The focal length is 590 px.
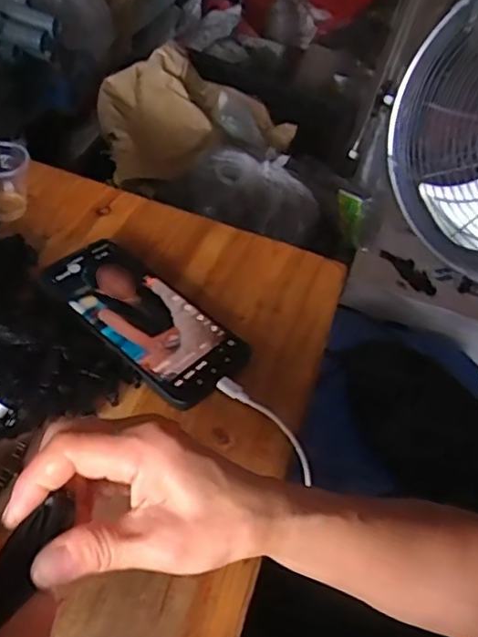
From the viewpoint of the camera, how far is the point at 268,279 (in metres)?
0.511

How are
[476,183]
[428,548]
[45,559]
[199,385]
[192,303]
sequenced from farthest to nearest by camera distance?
[476,183] → [192,303] → [199,385] → [428,548] → [45,559]

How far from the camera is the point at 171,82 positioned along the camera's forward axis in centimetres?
109.4

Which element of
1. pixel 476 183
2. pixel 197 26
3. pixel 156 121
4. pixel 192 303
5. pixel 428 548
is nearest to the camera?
pixel 428 548

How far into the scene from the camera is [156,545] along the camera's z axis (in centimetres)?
24.7

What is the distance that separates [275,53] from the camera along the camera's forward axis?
92.16 inches

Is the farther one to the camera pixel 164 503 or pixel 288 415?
pixel 288 415

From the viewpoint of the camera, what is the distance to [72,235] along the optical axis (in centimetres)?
51.9

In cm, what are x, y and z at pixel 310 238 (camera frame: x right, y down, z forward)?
(10.4, -11.7, 87.4)

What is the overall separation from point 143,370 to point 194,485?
0.553 ft

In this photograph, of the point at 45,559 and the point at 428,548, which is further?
the point at 428,548

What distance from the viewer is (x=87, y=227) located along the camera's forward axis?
531mm

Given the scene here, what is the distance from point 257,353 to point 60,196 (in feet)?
0.861

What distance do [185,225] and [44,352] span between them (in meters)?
0.204

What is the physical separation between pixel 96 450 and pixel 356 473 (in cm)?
52.2

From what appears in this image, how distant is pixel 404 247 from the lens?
96.3 centimetres

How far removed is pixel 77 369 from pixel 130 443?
164 mm

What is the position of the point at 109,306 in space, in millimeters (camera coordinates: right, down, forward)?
(-97, -9, 441)

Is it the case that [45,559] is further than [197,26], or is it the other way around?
[197,26]

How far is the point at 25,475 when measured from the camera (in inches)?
9.83

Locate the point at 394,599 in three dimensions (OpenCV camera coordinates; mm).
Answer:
(87, 157, 331)

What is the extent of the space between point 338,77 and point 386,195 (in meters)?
1.301

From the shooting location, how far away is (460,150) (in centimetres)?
99.1
